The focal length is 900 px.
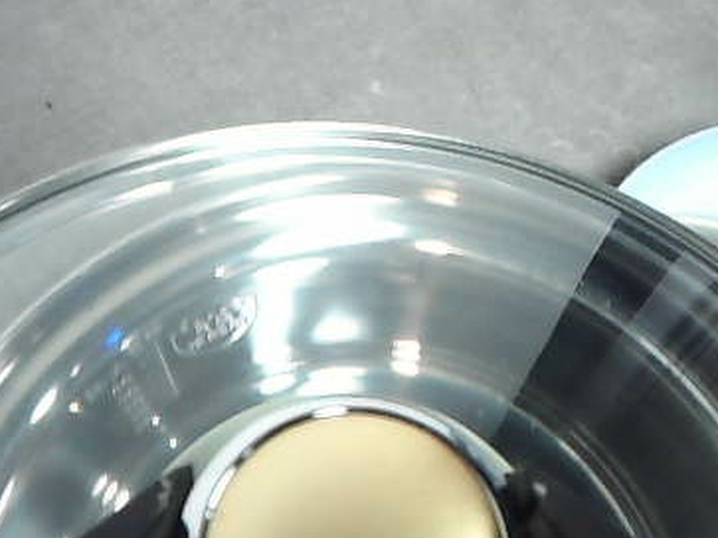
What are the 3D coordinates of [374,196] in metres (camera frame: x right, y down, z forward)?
(0.003, -0.015, 0.191)

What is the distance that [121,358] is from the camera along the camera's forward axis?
0.608 feet

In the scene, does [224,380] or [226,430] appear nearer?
[226,430]

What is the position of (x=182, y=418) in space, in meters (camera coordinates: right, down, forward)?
(-0.038, 0.032, 0.190)

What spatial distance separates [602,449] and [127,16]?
37.1cm

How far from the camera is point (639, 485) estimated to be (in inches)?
7.22

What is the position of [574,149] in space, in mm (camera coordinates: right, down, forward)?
(104, -58, 440)

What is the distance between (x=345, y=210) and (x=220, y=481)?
3.44 inches

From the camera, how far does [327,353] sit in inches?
7.66

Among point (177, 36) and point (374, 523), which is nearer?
point (374, 523)

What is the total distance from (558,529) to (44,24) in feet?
1.422

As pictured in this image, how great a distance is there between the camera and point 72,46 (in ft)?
1.511

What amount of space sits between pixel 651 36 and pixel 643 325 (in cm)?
33.2

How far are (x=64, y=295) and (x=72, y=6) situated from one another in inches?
13.21

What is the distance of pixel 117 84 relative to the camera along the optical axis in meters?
0.450

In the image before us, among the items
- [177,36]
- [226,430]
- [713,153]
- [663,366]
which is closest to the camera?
[226,430]

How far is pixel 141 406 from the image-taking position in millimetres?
187

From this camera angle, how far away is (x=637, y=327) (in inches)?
7.27

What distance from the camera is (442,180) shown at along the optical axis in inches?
7.53

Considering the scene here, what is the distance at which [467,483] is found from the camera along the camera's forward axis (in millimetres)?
113

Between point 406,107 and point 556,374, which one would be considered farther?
point 406,107

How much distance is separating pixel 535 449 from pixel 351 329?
4.7cm

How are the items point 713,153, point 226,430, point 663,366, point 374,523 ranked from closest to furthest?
point 374,523 < point 226,430 < point 663,366 < point 713,153
